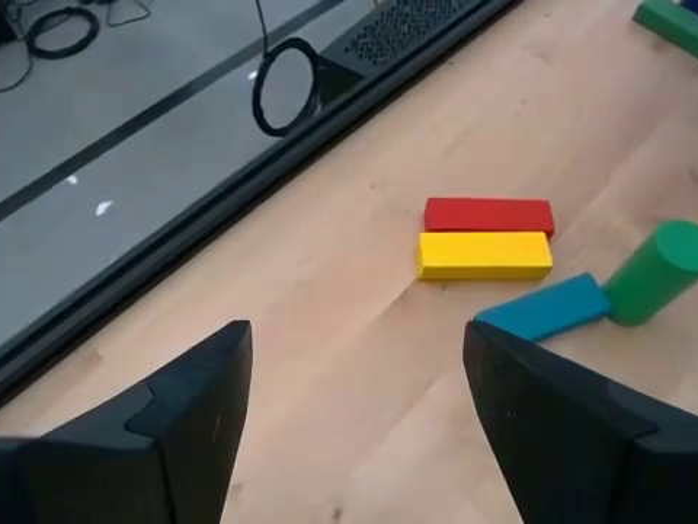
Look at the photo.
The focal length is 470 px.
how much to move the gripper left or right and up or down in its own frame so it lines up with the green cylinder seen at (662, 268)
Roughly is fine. To center the green cylinder seen at (662, 268) on the tool axis, the gripper moves 16 centimetres right and 2 centimetres down.
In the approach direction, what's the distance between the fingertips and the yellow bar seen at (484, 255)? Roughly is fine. About 17 centimetres along the axis.
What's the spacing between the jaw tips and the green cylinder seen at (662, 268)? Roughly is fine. 19 centimetres from the fingertips.
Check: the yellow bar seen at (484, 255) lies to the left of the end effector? no
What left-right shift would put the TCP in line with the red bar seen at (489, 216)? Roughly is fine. 10 centimetres right, roughly.
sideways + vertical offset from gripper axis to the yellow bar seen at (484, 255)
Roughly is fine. The in-plane displacement from the gripper axis to the yellow bar seen at (484, 255) amounts to 9 centimetres right and 3 centimetres down.
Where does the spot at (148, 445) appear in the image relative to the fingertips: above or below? In the image, the spot at (148, 445) is below the fingertips.
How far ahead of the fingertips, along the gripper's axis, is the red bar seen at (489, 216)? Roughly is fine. The red bar seen at (489, 216) is 19 centimetres ahead.
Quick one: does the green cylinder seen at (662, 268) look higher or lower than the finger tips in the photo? In the photo, the green cylinder seen at (662, 268) appears higher than the finger tips.
